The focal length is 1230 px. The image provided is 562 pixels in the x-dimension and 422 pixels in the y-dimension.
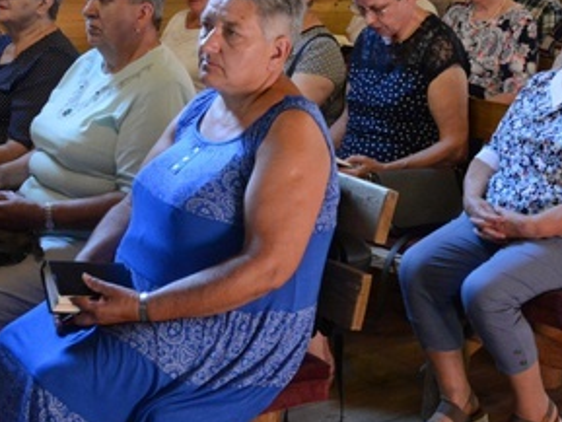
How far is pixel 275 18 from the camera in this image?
7.83 ft

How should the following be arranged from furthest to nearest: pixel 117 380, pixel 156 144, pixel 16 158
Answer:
pixel 16 158 → pixel 156 144 → pixel 117 380

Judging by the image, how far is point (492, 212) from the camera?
3.25 meters

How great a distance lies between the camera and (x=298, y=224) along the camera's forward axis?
2286 mm

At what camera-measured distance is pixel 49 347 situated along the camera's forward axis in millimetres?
2352

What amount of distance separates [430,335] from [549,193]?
19.2 inches

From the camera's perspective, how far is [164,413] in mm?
2279

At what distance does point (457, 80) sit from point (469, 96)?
456 mm

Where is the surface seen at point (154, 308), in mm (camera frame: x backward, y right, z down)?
(-2286, -231, 178)

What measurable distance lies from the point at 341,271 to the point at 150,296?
1.74ft

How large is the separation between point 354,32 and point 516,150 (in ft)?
6.82

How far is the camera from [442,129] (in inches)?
148

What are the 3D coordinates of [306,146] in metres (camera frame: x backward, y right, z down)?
(-2.31, 0.05, -0.12)

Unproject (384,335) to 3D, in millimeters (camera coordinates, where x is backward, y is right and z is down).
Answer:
(-4052, 341, 410)

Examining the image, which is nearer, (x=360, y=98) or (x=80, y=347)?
(x=80, y=347)

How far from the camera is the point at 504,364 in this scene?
310 cm

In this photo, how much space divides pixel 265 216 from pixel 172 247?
0.78ft

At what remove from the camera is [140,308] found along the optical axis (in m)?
2.29

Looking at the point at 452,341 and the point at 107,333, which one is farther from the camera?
the point at 452,341

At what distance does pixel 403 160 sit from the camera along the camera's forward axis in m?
3.78

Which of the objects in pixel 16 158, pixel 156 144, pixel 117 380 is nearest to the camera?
pixel 117 380

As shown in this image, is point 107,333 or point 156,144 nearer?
point 107,333

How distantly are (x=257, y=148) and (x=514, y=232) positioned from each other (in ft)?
3.55
